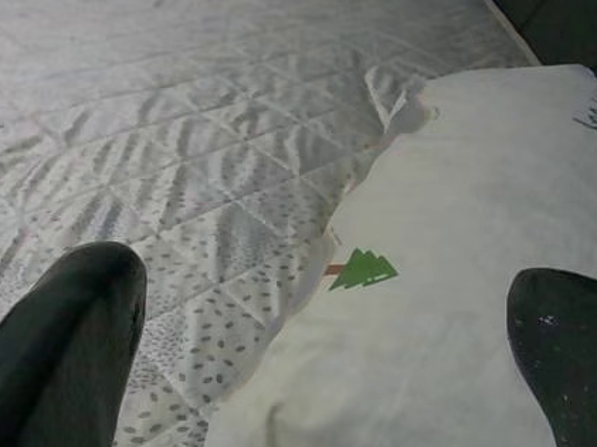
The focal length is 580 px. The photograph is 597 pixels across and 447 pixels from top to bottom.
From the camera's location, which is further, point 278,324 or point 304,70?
point 304,70

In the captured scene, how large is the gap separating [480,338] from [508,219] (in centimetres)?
9.9

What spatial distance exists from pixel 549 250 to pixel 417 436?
0.478 ft

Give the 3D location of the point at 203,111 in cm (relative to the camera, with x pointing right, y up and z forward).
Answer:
(-12.8, 15.1, 79.6)

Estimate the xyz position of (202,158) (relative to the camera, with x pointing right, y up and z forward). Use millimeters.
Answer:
(-115, 77, 703)

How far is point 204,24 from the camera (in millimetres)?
1044

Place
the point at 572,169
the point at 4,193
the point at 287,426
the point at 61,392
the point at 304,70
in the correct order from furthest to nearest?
the point at 304,70 → the point at 4,193 → the point at 572,169 → the point at 287,426 → the point at 61,392

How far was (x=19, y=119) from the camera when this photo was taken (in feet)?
2.395

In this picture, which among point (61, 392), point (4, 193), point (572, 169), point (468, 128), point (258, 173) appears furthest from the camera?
point (258, 173)

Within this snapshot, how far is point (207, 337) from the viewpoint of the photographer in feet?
1.601

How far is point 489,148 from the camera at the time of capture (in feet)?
1.510

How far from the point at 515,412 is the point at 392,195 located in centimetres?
19.5

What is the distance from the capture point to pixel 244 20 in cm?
107.6

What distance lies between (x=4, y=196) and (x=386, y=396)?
475 millimetres

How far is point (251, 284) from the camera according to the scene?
1.784 feet

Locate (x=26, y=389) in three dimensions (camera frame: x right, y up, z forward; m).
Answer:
(-0.029, -0.018, 0.061)

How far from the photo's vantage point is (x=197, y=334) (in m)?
0.489

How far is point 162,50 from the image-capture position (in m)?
0.937

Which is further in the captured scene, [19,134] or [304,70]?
[304,70]

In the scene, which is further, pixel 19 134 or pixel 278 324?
pixel 19 134

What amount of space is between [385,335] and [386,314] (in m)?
0.015

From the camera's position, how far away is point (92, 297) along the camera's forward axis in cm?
7.9

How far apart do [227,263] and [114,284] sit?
1.575ft
